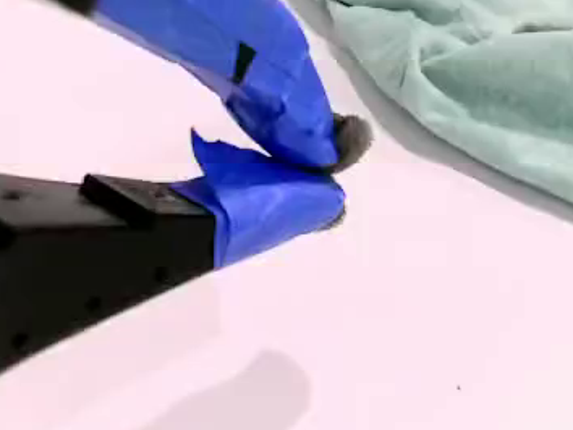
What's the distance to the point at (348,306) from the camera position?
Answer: Approximately 15.8 centimetres
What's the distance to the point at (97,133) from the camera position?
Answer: Approximately 22.5 centimetres
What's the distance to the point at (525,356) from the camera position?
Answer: Approximately 14.0 centimetres
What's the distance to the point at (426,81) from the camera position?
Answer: Approximately 19.6 centimetres
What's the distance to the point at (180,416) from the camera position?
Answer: Approximately 14.4 centimetres
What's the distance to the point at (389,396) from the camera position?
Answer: Approximately 13.9 centimetres
